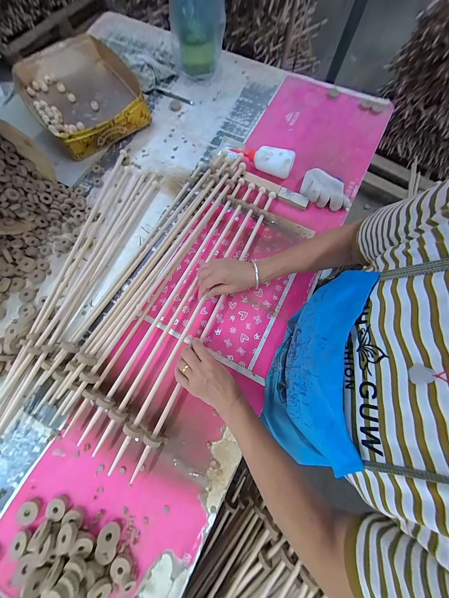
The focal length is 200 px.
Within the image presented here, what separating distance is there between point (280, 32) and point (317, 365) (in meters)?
1.542

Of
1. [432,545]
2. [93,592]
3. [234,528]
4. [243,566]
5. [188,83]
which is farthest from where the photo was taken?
[188,83]

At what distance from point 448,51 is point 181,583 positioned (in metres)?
1.909

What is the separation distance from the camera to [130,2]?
1042mm

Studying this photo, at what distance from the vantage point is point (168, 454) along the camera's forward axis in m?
0.395

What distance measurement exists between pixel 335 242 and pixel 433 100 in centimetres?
135.8

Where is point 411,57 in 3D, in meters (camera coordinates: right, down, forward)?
(0.843, -1.090, 0.894)

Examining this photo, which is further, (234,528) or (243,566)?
(234,528)

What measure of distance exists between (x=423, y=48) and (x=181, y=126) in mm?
1168

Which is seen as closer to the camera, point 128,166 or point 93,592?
point 93,592

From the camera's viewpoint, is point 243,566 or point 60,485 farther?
point 243,566

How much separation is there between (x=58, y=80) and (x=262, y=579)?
4.743ft

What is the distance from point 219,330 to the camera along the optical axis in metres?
0.456

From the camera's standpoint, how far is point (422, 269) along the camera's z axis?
0.628 feet

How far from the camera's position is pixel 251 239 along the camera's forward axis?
505 millimetres

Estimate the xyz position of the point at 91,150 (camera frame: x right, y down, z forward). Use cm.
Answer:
(-37.7, -42.2, 56.2)

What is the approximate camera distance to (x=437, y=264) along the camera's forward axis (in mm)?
182

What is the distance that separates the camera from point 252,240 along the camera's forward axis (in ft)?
1.660

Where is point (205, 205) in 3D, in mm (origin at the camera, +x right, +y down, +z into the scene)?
(-51, -247, 525)

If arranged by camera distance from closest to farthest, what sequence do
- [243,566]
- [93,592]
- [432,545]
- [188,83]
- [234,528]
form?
1. [432,545]
2. [93,592]
3. [243,566]
4. [234,528]
5. [188,83]

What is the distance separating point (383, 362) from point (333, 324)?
0.213 ft

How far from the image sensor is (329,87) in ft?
2.048

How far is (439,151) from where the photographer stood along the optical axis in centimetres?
108.2
